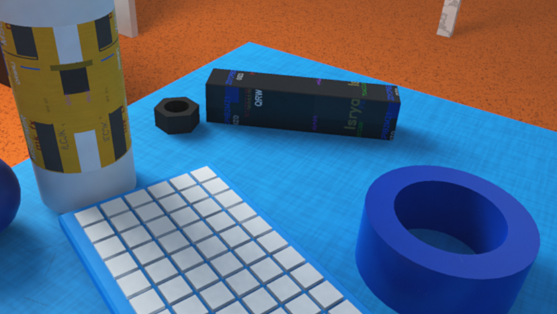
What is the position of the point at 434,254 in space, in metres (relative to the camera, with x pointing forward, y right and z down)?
(0.312, 0.096, 0.060)

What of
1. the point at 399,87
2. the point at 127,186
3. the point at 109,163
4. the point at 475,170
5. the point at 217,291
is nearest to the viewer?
the point at 217,291

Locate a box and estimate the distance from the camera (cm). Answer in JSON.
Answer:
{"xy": [302, 104], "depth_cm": 49.7}

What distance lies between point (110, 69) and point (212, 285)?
162mm

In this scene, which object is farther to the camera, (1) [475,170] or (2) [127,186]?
(1) [475,170]

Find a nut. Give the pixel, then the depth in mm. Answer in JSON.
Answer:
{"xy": [176, 120], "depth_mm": 488}

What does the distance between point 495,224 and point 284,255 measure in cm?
15.1

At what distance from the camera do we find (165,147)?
477 millimetres

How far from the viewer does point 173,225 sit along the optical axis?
0.365 meters

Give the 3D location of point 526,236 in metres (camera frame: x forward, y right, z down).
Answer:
(0.330, 0.162, 0.052)

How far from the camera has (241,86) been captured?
19.44 inches

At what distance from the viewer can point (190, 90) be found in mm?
575

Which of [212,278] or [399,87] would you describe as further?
[399,87]

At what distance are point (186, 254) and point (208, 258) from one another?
15mm

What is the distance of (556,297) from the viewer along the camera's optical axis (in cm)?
35.2

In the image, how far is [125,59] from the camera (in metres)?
2.511

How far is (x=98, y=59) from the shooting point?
337 millimetres

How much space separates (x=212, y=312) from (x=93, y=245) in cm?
10.1

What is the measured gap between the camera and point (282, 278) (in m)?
0.330
